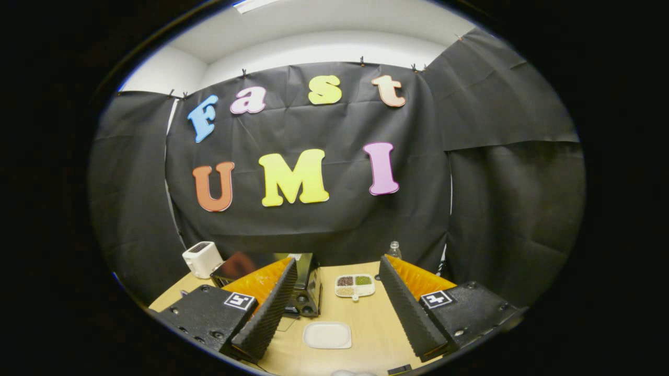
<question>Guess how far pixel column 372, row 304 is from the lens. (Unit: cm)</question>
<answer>Around 47 cm</answer>
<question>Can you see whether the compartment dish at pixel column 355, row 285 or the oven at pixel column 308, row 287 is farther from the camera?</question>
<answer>The compartment dish</answer>
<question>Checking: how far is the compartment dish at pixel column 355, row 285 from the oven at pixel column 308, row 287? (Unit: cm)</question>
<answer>Around 28 cm</answer>
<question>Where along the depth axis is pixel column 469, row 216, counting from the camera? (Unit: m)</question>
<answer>Around 0.69 m</answer>
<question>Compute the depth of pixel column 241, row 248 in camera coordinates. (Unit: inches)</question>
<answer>Around 31 in</answer>
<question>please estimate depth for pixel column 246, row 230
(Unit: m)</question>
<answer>Around 0.80 m</answer>
